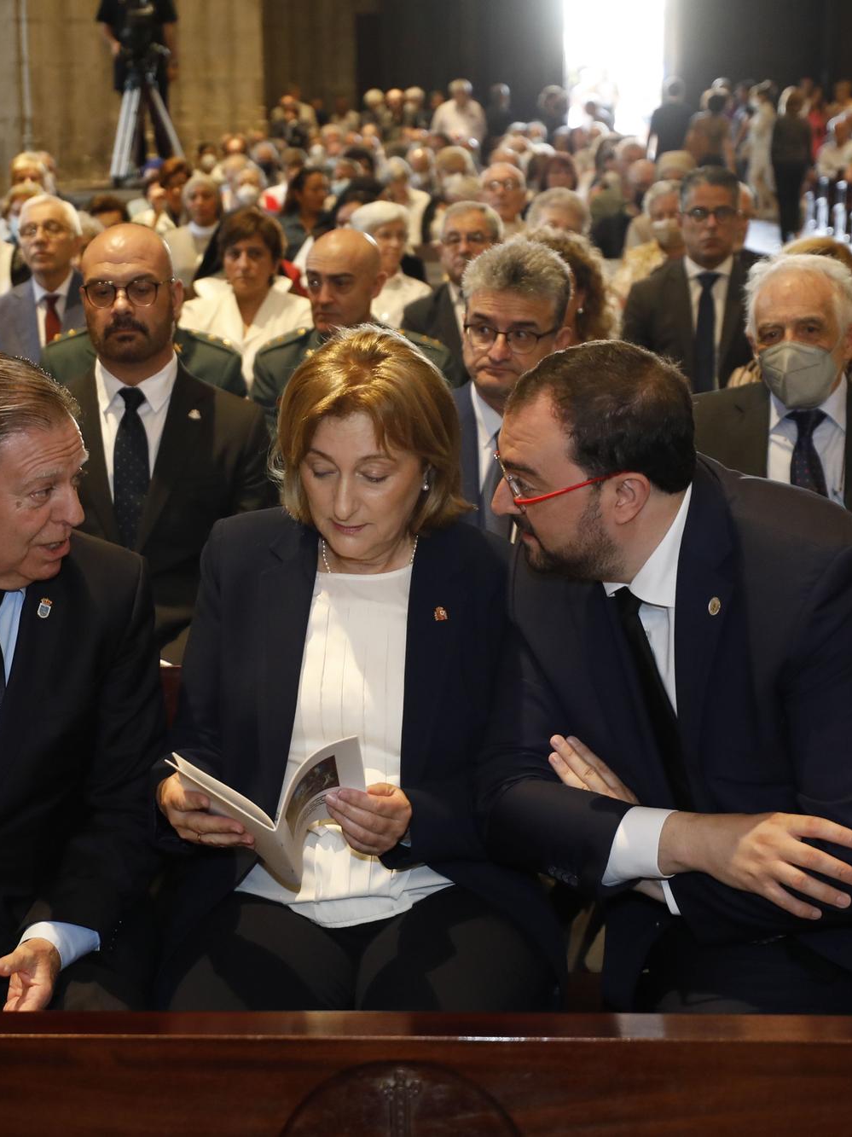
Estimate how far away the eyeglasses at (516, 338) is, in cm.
438.7
